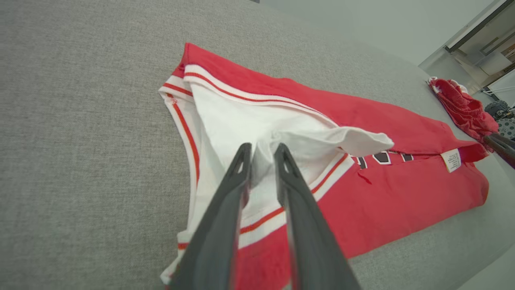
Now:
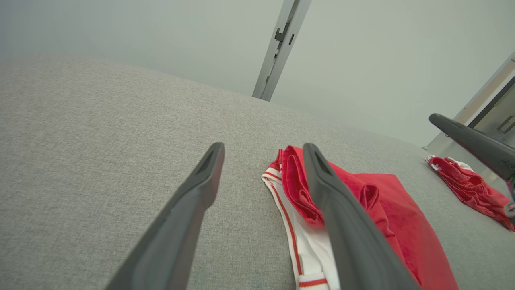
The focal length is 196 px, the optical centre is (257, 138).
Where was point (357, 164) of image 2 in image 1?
[369, 87]
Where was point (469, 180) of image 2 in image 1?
[468, 104]
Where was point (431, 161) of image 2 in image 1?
[433, 83]
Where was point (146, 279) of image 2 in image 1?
on the gripper
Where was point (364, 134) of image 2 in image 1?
[371, 51]
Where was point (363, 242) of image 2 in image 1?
on the gripper
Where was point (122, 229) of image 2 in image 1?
[106, 189]
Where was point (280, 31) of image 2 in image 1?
out of view
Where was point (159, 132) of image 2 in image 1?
[124, 48]
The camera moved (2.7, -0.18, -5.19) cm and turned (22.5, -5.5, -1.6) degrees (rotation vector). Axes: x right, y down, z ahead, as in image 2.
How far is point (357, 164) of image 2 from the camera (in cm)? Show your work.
Same point in image 1: (369, 87)
Lens distortion: small
Corrected for the turn = (369, 87) rotated by (-22.5, 5.5, 1.6) degrees = (393, 168)
Disparity in x = 393 - 357 = 36 px
Pixels from centre = 393 - 257 = 136 px
Depth = (focal length * move right - pixels from centre * move ahead) / disparity = (196 * 2.7 - 136 * (-5.19)) / 36 = (529.2 - (-705.84)) / 36 = 1235.04 / 36 = 34.3 cm
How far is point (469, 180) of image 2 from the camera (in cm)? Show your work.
Same point in image 1: (468, 104)
Lens distortion: too large to triangulate
Estimated depth ≈ 40.0 cm
